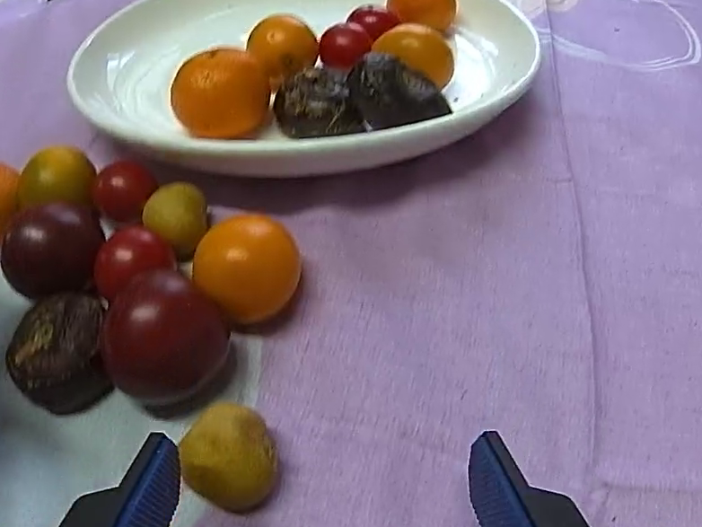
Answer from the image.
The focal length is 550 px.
With the gripper opened to 1 centimetre, will the small yellow fruit fit between the fingers? Answer yes or no.
Answer: No.
Which is nearest the camera out of the white plate and the small yellow fruit?
Answer: The small yellow fruit.
What distance separates the white plate located at x=136, y=85 from the small yellow fruit located at x=230, y=455?
Answer: 23.8 centimetres.
